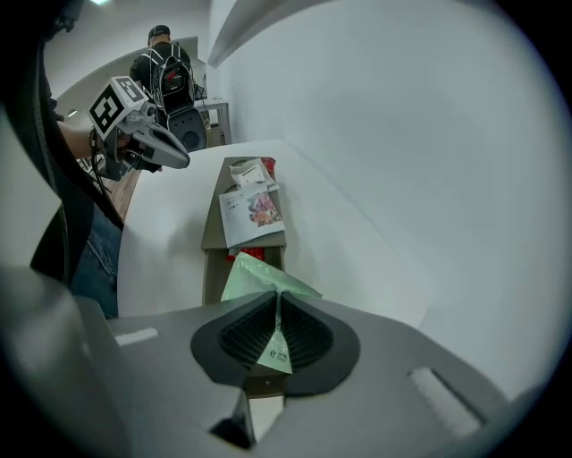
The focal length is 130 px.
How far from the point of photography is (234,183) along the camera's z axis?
0.243 m

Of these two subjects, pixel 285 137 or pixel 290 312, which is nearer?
pixel 290 312

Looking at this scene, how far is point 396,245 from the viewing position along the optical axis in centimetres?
27.4

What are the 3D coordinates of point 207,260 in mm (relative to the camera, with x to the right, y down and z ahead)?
(-102, 47, 167)

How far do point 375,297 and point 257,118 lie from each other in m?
1.065

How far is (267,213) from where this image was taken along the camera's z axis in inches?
7.90

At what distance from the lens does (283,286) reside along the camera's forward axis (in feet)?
0.367

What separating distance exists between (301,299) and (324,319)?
0.099 ft

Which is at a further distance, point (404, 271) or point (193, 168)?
point (193, 168)

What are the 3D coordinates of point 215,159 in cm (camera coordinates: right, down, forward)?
(-22.9, -22.9, 40.7)

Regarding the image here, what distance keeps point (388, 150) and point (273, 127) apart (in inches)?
23.20

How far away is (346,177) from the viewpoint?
1.173 ft

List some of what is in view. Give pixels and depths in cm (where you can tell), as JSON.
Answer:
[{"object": "green packet", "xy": [257, 279], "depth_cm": 11.7}, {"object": "person", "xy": [159, 42]}]

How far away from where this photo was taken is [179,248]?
0.226 m

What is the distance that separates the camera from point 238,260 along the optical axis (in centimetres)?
12.7

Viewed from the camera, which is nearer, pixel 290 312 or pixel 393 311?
pixel 290 312

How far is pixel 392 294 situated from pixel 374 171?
28.5 centimetres

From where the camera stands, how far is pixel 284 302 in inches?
3.78
